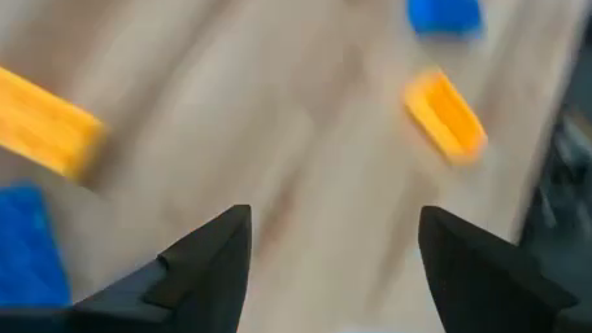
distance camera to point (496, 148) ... 37.5 cm
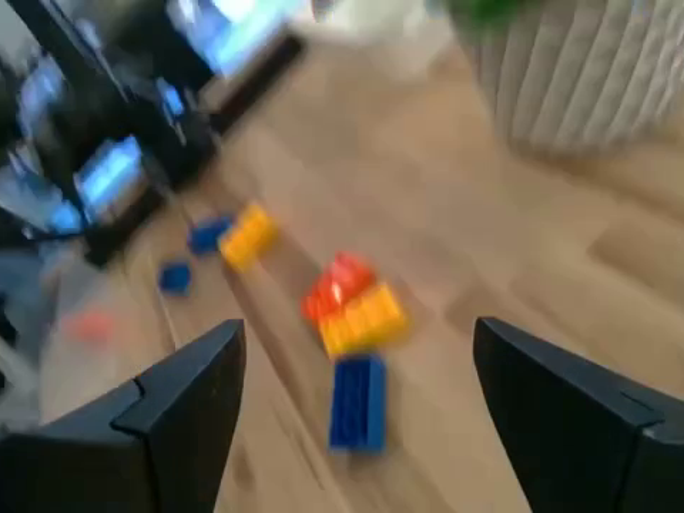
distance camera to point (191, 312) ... 50.4 cm
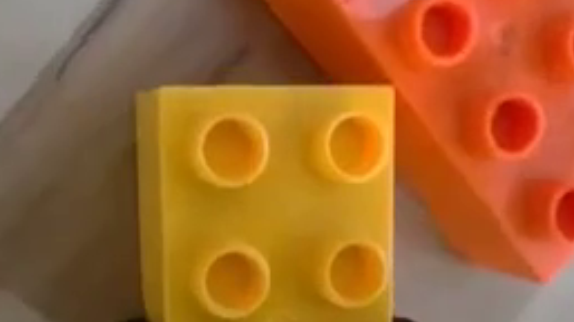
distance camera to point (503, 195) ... 9.8 cm
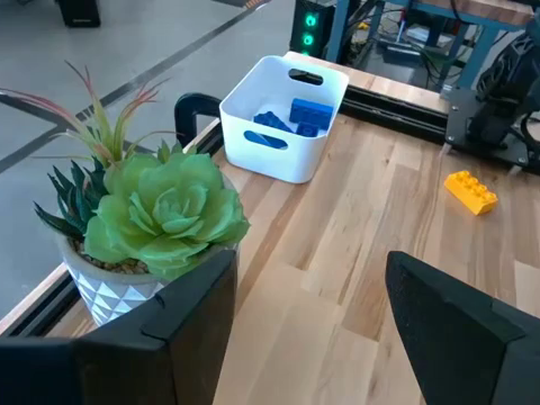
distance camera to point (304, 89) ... 58.0 cm
